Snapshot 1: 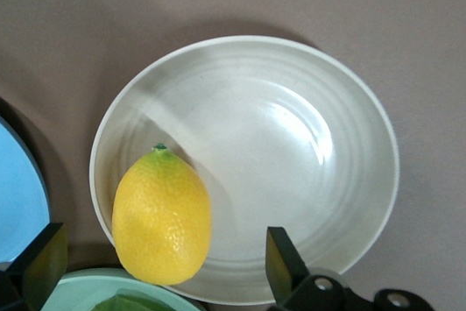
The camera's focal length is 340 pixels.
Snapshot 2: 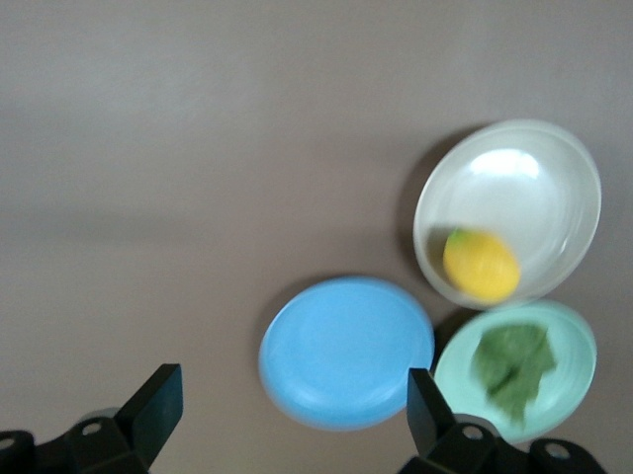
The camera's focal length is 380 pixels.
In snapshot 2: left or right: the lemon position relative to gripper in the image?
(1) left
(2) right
(2)
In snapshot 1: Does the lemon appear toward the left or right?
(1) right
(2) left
(2)
